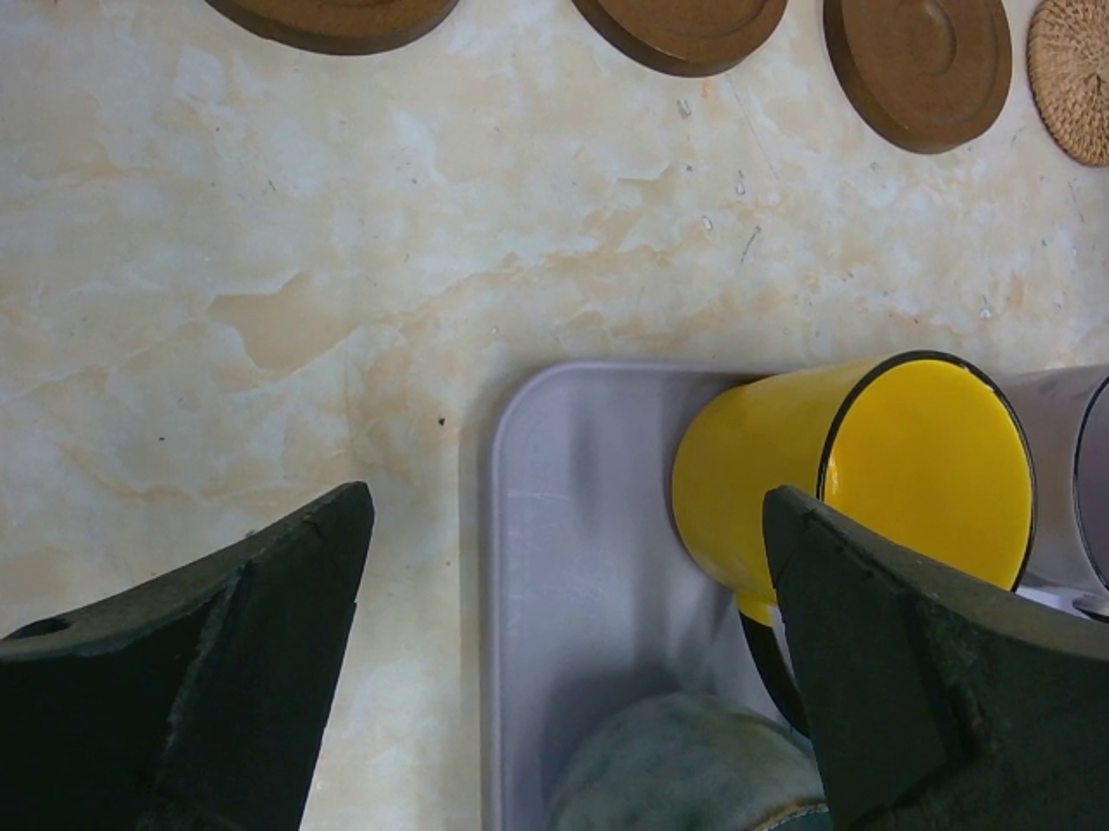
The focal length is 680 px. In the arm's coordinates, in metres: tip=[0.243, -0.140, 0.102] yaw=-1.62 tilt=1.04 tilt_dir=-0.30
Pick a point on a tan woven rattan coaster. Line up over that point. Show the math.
Tan woven rattan coaster: pixel (1068, 35)
Going straight down, the gripper lands at: (470, 500)
Offset right in the picture ~ 0.324 m
Offset up in the picture ~ 0.249 m
Picture right, in the arm's axes = (cos(yaw), sin(yaw)) = (cos(-1.62), sin(-1.62)) = (-0.049, -0.999)
Picture up, in the arm's axes = (-sin(yaw), cos(yaw)) = (0.999, -0.049)
Move = offset right * picture right + offset up * picture up = 0.324 * (-0.049, -0.999) + 0.249 * (0.999, -0.049) = (0.233, -0.336) m
New position = tip + move = (0.243, -0.140) + (0.233, -0.336) = (0.476, -0.476) m
Distance to move = sqrt(0.233**2 + (-0.336)**2) = 0.409 m
Lined up to begin with (within 0.02 m)? 0.409 >= 0.02, so no
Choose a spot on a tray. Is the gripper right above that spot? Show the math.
Tray: pixel (607, 618)
Going straight down, the gripper lands at: (470, 500)
Offset right in the picture ~ 0.052 m
Offset up in the picture ~ -0.042 m
Picture right, in the arm's axes = (cos(yaw), sin(yaw)) = (cos(-1.62), sin(-1.62)) = (-0.049, -0.999)
Picture up, in the arm's axes = (-sin(yaw), cos(yaw)) = (0.999, -0.049)
Move = offset right * picture right + offset up * picture up = 0.052 * (-0.049, -0.999) + (-0.042) * (0.999, -0.049) = (-0.045, -0.050) m
New position = tip + move = (0.243, -0.140) + (-0.045, -0.050) = (0.198, -0.190) m
Distance to move = sqrt((-0.045)**2 + (-0.050)**2) = 0.067 m
Lined up (within 0.02 m)? 0.067 >= 0.02, so no
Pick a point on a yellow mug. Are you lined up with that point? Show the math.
Yellow mug: pixel (907, 440)
Going straight down, the gripper lands at: (470, 500)
Offset right in the picture ~ 0.146 m
Offset up in the picture ~ 0.021 m
Picture right, in the arm's axes = (cos(yaw), sin(yaw)) = (cos(-1.62), sin(-1.62)) = (-0.049, -0.999)
Picture up, in the arm's axes = (-sin(yaw), cos(yaw)) = (0.999, -0.049)
Move = offset right * picture right + offset up * picture up = 0.146 * (-0.049, -0.999) + 0.021 * (0.999, -0.049) = (0.014, -0.147) m
New position = tip + move = (0.243, -0.140) + (0.014, -0.147) = (0.257, -0.287) m
Distance to move = sqrt(0.014**2 + (-0.147)**2) = 0.148 m
Lined up (within 0.02 m)? 0.148 >= 0.02, so no
